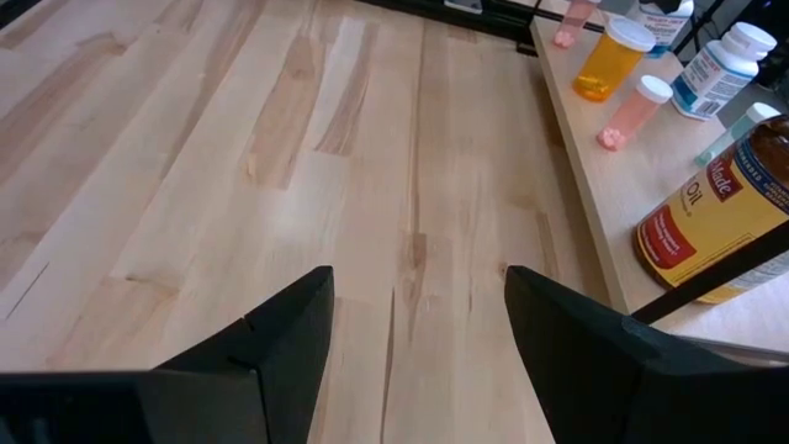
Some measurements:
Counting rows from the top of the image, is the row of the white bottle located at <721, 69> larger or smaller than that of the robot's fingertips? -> smaller
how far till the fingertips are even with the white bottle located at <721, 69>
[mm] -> approx. 308 mm
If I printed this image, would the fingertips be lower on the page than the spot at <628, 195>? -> yes
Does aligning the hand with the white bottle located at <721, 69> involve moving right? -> yes
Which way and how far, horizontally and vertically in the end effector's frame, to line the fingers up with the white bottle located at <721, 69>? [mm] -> right: 300 mm and up: 55 mm
